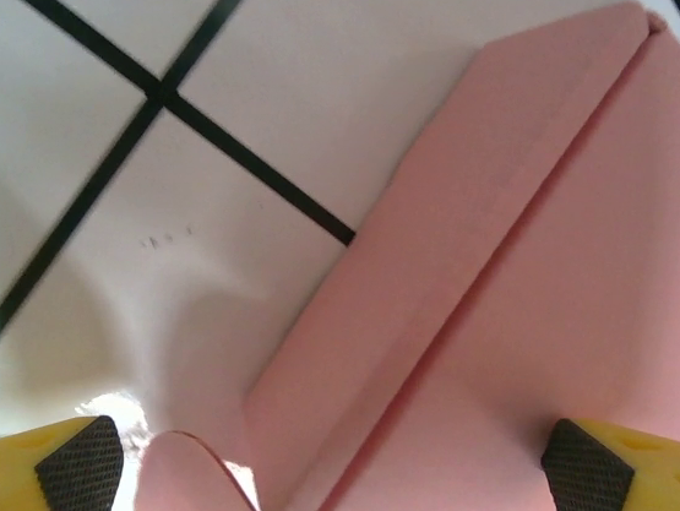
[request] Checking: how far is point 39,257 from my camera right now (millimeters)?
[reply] 93 mm
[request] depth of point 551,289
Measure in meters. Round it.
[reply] 0.09 m
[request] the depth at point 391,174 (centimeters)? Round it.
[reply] 11 cm
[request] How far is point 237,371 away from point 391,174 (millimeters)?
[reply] 59 mm
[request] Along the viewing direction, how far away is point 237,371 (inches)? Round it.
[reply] 4 in
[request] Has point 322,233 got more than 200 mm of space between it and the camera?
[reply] No
